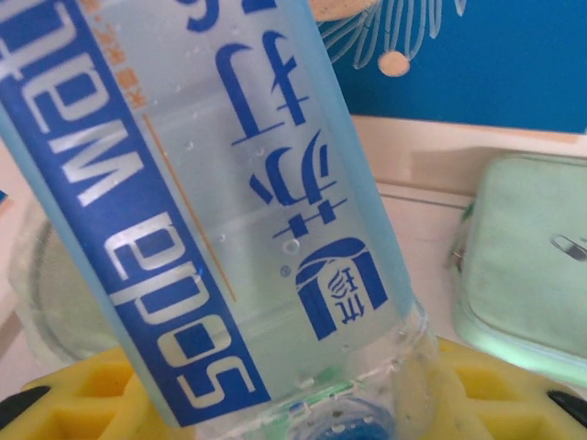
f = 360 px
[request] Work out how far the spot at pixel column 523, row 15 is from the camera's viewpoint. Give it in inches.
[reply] Approximately 13.7 in.
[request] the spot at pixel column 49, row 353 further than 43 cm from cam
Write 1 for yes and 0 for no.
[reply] 0
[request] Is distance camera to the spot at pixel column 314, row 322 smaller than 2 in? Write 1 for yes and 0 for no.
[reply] 0
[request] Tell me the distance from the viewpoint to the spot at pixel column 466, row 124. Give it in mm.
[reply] Roughly 473 mm.
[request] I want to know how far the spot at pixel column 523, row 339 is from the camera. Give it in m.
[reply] It's about 0.362 m away.
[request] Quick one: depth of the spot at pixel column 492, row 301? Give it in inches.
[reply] Roughly 15.2 in.
